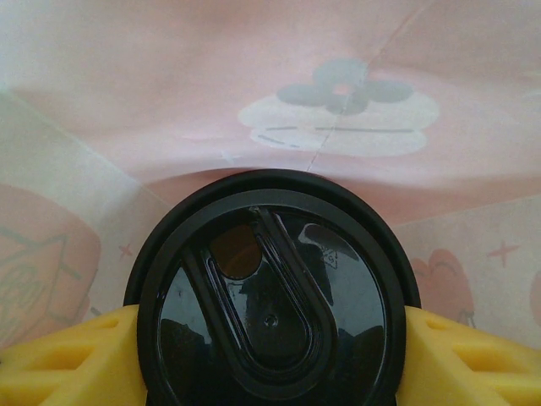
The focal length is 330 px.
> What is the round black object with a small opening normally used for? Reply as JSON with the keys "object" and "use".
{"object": "drink cup lid", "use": "covering a cup to prevent spills while letting someone sip through the opening"}
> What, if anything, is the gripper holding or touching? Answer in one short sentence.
The yellow gripper fingers are on either side of a round black lid, apparently gripping it or the cup under it.
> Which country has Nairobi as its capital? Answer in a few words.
Kenya
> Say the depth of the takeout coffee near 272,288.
~0.089 m
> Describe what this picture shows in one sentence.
A shiny black drink lid sits between two yellow gripper fingers, in front of pale pink and white paper printed with faded drawings, including a flower.
